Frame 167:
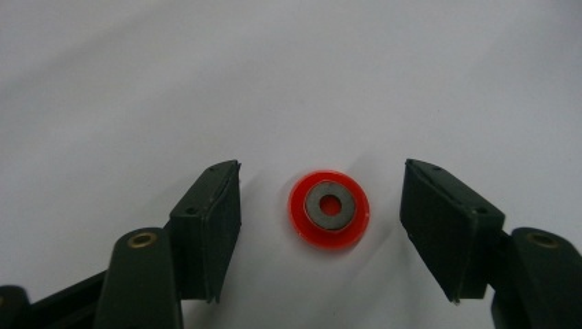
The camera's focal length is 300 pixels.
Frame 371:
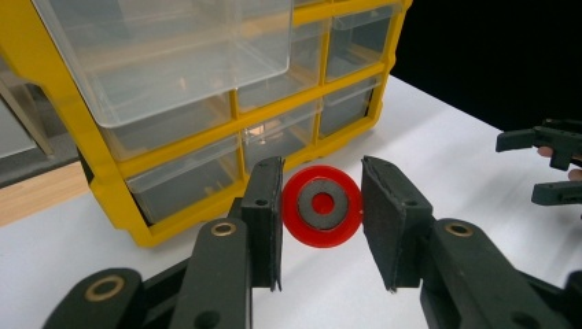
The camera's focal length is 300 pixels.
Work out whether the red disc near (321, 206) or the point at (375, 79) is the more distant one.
the point at (375, 79)

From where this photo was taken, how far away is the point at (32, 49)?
16.8 cm

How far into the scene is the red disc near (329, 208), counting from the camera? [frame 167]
10.9 cm

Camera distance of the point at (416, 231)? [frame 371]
7.2 cm

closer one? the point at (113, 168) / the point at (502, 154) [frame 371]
the point at (113, 168)

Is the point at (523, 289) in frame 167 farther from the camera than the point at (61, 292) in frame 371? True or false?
false

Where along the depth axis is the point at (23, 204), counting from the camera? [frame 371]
39.0 cm

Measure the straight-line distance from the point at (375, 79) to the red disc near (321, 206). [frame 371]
38.4 cm

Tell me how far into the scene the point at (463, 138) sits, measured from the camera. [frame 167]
13.5 cm

